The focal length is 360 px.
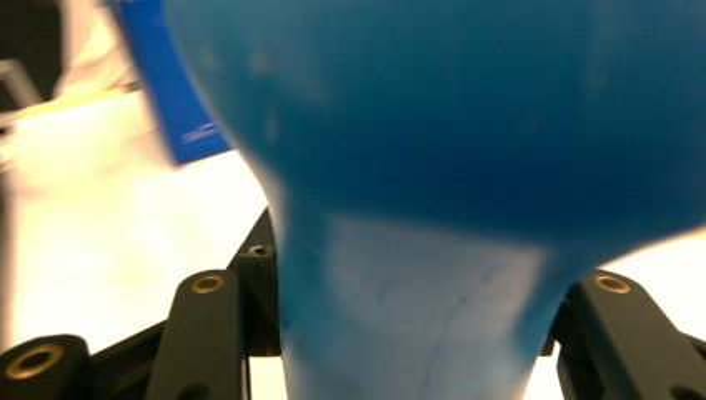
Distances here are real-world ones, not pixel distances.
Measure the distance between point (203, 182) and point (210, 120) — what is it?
0.222ft

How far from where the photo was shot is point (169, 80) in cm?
34.1

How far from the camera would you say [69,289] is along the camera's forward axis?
0.885ft

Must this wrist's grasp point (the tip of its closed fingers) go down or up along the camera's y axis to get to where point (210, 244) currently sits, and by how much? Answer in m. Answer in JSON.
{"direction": "down", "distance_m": 0.032}

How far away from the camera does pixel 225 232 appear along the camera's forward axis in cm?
31.9

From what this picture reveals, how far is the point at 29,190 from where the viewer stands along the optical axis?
355 mm

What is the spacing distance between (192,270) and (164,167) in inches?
6.31

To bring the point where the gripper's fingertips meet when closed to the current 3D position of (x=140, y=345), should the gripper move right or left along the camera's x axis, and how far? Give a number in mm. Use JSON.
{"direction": "left", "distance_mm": 49}

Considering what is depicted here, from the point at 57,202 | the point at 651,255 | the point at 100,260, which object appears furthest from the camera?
the point at 57,202

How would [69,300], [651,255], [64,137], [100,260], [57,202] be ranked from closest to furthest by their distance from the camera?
[69,300], [100,260], [651,255], [57,202], [64,137]

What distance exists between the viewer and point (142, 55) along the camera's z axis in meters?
0.318

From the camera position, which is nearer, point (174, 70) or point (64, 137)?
point (174, 70)

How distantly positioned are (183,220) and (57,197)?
0.136 m

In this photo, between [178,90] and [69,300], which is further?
[178,90]

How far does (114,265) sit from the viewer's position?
0.288 meters

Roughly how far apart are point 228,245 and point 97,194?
0.160 metres

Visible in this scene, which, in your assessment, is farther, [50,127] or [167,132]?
[50,127]

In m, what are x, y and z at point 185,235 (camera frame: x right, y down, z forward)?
(-0.146, 0.032, 0.316)

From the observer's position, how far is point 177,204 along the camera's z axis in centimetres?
34.7

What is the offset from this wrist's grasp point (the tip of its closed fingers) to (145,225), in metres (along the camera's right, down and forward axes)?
(-0.195, 0.017, 0.211)

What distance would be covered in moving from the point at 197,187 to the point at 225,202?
4.1 cm

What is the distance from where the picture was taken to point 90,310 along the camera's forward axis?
0.842 ft

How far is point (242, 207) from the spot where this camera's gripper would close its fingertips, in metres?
0.259

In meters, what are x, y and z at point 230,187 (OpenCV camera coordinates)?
(-0.124, -0.012, 0.368)

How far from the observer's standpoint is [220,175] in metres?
0.383

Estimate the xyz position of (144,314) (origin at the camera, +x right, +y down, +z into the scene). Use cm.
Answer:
(-14.8, 8.1, 25.5)

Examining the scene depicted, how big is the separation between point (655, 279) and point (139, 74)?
0.477 meters
